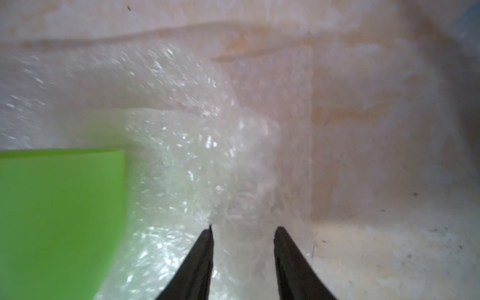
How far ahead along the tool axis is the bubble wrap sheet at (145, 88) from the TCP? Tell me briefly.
Approx. 9.2 cm.
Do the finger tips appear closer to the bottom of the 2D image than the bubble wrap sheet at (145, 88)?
Yes.
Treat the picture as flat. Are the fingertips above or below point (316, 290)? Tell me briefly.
The fingertips appear above point (316, 290) in the picture.
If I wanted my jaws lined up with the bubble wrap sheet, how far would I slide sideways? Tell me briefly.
Something like 8.6 cm to the left.
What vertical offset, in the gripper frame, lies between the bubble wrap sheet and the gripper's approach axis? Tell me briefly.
Looks like 6.6 cm up.
